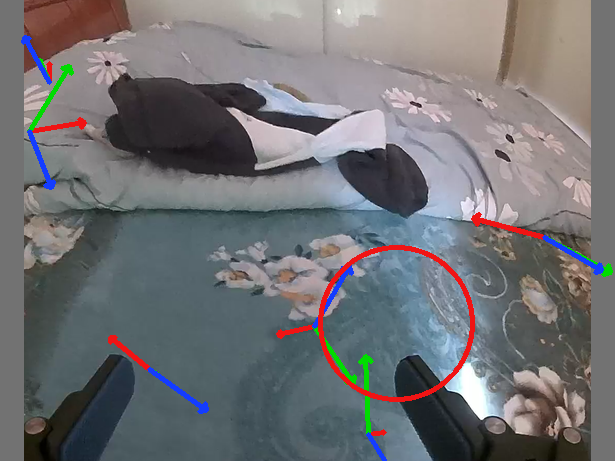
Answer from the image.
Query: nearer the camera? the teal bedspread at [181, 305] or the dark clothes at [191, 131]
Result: the teal bedspread
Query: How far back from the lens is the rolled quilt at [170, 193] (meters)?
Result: approx. 0.479 m
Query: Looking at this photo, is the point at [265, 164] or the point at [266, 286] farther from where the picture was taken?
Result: the point at [265, 164]
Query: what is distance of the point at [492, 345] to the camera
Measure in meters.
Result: approx. 0.332 m
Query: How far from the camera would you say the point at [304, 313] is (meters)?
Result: approx. 0.368 m
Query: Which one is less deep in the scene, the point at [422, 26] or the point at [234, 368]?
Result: the point at [234, 368]
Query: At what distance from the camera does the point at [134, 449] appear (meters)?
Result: approx. 0.229 m
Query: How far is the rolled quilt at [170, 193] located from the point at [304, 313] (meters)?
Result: approx. 0.289 m
